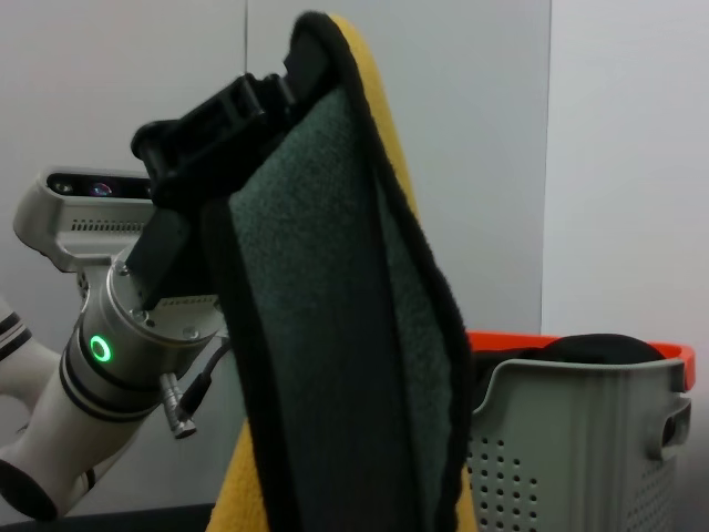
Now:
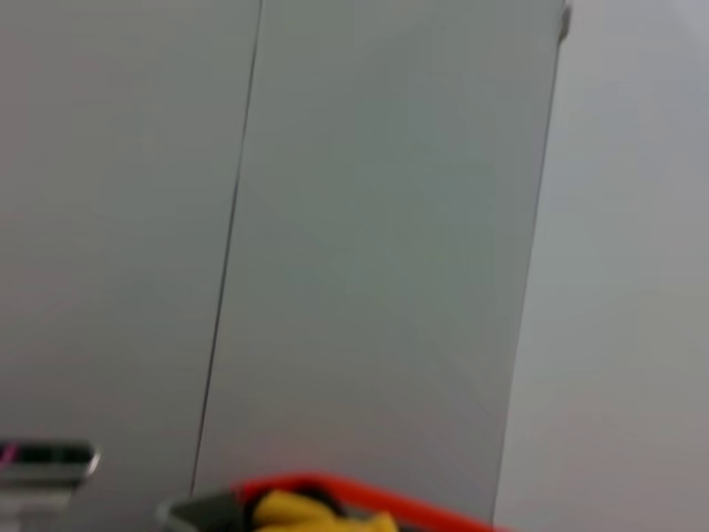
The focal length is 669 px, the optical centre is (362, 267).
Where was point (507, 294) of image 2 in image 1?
[525, 119]
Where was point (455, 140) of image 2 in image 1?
out of view
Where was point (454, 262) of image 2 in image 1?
[468, 89]
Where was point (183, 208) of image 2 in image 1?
[191, 44]
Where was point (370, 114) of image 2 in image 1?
out of view
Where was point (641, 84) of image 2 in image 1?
out of view
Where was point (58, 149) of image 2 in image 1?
out of view
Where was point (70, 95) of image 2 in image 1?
out of view
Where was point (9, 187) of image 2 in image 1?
[17, 31]
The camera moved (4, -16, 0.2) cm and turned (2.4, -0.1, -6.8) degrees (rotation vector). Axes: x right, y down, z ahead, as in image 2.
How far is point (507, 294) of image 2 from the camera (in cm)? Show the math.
In image 1: (525, 119)
Lens distortion: small
With the camera's turn undone = (525, 119) rotated by (-2.4, 0.1, 6.8) degrees = (540, 168)
Disparity in y = 168 − 294 = -126 px
Pixels from centre = 168 − 267 = -99 px
Depth = (focal length × move down − pixels from centre × move ahead) ÷ disparity = (669 × (-16) − (-99) × 0.2) ÷ (-126) = (-10704 − (-19.8)) ÷ (-126) = -10684.2 ÷ (-126) = 84.8 cm
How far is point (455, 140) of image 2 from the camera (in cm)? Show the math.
In image 1: out of view, so can't triangulate
Depth ≈ 83.5 cm
